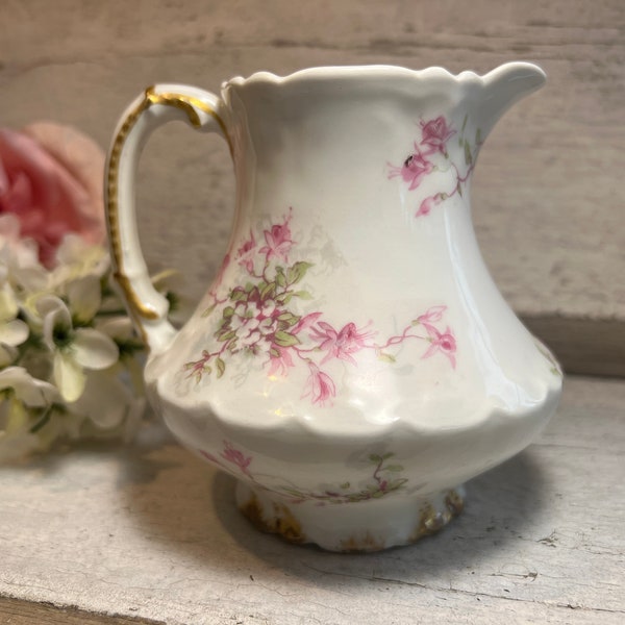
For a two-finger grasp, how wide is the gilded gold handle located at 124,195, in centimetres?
3.7 centimetres
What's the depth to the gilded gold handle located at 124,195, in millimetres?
289 millimetres
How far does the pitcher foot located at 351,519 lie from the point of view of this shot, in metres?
0.266 metres
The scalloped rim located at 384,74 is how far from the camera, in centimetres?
24.5 centimetres
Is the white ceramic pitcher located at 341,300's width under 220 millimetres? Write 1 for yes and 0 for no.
1
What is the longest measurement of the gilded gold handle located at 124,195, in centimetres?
7.5 centimetres
